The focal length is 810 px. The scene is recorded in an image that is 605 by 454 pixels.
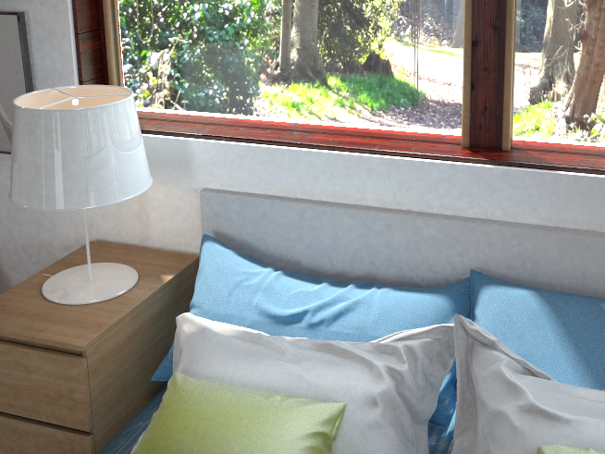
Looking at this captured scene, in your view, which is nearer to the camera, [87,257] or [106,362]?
[106,362]

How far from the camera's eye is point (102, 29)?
2.78 metres

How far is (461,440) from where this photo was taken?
6.45ft

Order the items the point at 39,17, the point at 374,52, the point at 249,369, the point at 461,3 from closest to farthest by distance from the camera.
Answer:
1. the point at 249,369
2. the point at 461,3
3. the point at 374,52
4. the point at 39,17

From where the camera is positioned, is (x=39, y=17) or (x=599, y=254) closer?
(x=599, y=254)

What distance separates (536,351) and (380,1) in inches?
43.0

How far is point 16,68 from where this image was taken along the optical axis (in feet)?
9.07

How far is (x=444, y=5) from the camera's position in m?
2.30

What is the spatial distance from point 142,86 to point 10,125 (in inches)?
18.9

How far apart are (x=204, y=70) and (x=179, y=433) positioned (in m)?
1.22

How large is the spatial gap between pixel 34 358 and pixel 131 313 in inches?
10.8

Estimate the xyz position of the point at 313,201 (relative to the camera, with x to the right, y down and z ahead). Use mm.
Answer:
(34, -82, 2523)

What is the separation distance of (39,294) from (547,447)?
1.53 m

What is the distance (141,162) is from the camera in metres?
2.40

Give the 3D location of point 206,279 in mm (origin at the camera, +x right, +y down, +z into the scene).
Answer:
(-280, 149, 2472)

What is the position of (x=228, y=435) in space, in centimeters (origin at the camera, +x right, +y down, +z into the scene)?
(-16, 46, 192)

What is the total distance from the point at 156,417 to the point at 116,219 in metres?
1.00

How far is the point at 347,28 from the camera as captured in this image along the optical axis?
244cm

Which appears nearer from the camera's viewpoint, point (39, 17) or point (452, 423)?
point (452, 423)

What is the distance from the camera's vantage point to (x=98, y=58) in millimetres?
2805

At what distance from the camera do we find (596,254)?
2.21 m

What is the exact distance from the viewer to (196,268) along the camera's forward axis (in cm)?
274

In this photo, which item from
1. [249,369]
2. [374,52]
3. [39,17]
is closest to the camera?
[249,369]
